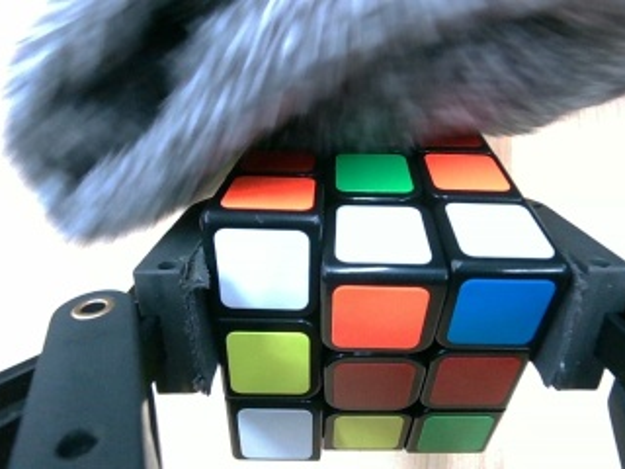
[request] Would you say the puzzle cube at (375, 309) lies more than 30 mm from where the camera is?
[reply] Yep.
[request] Please tell me the depth of pixel (141, 204) as seen from the camera.
[reply] 93 mm.
[request] Is pixel (245, 446) nearer the camera than pixel (291, 231), or is it the reverse?
[reply] Pixel (291, 231).
